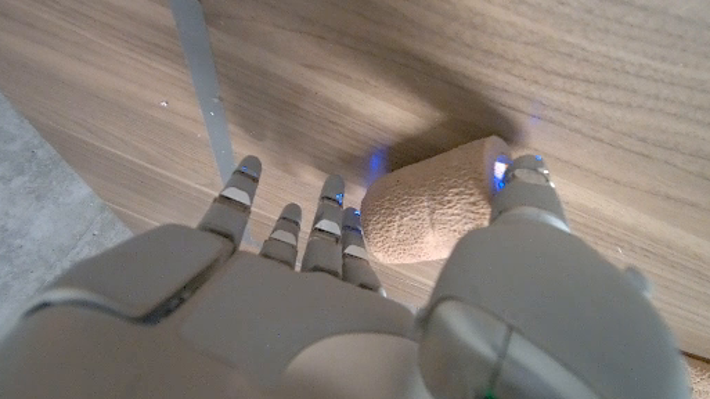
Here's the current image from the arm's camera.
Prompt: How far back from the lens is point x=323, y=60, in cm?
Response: 14.4 centimetres.

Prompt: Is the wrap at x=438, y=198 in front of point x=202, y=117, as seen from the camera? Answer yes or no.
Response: Yes.

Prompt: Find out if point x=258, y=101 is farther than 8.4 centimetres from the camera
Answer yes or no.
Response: Yes.

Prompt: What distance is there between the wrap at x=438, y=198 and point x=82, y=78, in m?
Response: 0.252 metres.

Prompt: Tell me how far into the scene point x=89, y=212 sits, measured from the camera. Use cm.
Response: 41.5 centimetres.

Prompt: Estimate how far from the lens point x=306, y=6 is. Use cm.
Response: 12.6 centimetres.

